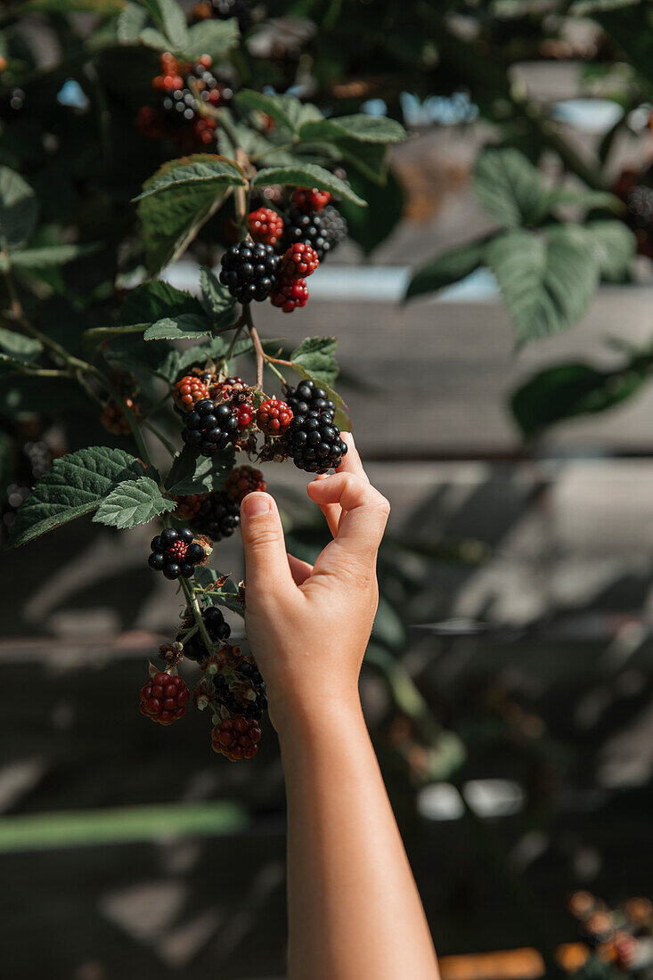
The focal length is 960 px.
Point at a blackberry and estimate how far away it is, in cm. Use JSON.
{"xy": [314, 442], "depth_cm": 36.1}
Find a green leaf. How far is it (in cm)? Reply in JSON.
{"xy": [72, 490], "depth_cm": 36.2}
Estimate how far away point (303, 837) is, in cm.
36.6
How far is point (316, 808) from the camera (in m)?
0.365
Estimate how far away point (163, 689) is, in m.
0.362
